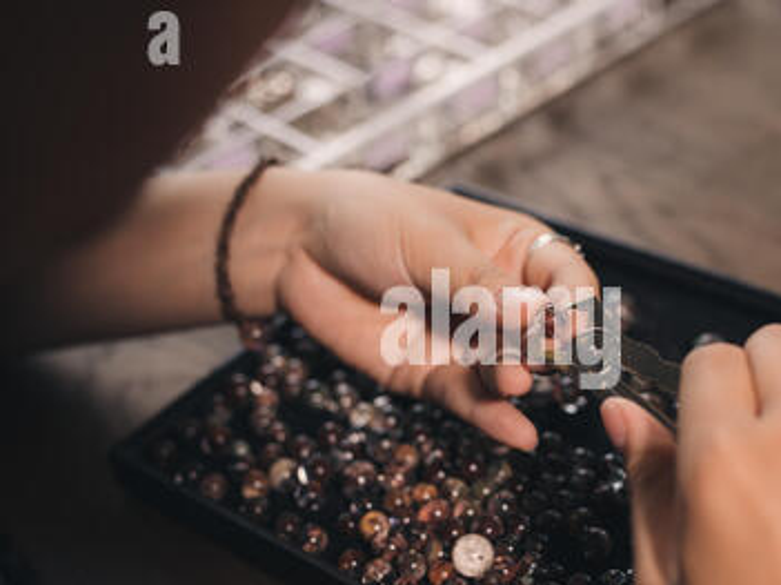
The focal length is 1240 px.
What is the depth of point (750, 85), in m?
0.556
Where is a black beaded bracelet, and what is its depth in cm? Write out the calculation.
Location: (223, 281)
Opposite edges: (243, 343), (261, 159)
Apparent span = √((261 − 243)² + (343 − 159)²) = 185 px
True span ≈ 6.2 cm
Distance from the camera = focal length × true span ÷ apparent span = 1240 × 6.2 ÷ 185 = 41.6 cm
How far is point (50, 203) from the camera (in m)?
0.250
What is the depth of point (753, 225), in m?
0.472
